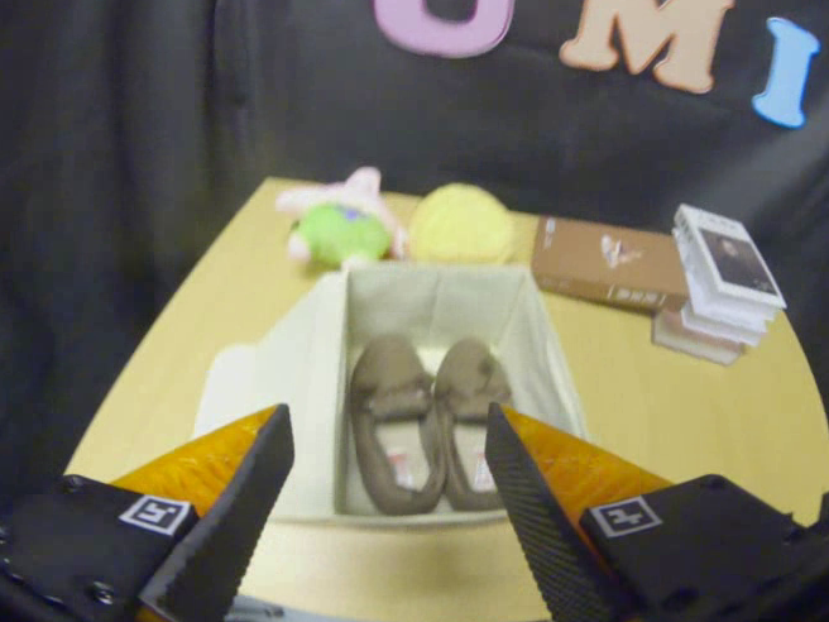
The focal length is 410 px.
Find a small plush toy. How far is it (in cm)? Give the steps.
Location: (461, 226)
Edge pixels: (411, 222), (512, 224)
Span in pixels = √((512 - 411)² + (224 - 222)²) = 101 px
Real span ≈ 15.2 cm
Depth = focal length · real span / span in pixels = 410 · 15.2 / 101 = 61.7 cm
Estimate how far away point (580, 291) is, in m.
0.601
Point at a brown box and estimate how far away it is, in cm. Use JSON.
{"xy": [613, 264], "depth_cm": 60.5}
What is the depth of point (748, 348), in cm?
52.2
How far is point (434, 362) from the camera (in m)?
0.483
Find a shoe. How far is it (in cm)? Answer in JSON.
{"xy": [388, 397], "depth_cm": 36.0}
